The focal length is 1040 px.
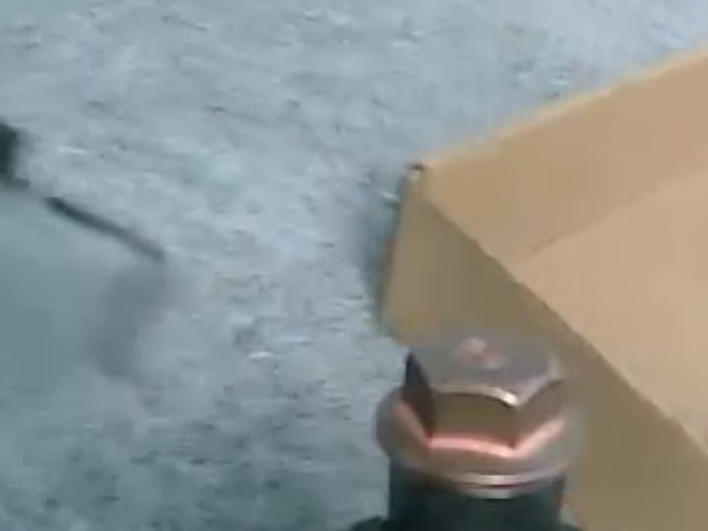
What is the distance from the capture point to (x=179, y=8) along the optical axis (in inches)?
13.57

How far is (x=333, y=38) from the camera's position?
0.35 m

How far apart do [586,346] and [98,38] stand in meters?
0.19

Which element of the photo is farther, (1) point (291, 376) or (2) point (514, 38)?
(2) point (514, 38)

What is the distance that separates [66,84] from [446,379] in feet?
0.79

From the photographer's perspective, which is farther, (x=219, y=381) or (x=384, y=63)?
(x=384, y=63)

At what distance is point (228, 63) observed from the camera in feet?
1.08

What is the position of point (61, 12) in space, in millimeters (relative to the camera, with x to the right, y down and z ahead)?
(-84, -73, 333)

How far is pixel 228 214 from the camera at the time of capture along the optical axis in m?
0.28

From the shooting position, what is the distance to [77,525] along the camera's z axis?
8.33 inches

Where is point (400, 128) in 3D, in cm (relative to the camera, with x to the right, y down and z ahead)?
(1.4, -4.1, 31.8)

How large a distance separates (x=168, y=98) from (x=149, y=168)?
0.03 m

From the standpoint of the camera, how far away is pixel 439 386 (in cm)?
8.9

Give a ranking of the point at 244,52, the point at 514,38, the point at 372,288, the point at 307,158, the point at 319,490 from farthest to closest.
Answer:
the point at 514,38 > the point at 244,52 > the point at 307,158 > the point at 372,288 > the point at 319,490

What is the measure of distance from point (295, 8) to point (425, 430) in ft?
0.93

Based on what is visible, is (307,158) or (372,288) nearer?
(372,288)

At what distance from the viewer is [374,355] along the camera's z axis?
25.3 cm

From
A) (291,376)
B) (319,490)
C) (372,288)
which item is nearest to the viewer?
(319,490)

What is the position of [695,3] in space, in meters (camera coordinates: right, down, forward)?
(0.135, -0.105, 0.410)

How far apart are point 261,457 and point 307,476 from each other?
11mm

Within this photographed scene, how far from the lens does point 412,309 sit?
245 mm

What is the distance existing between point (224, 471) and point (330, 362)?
0.04 meters

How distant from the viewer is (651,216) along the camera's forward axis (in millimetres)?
303
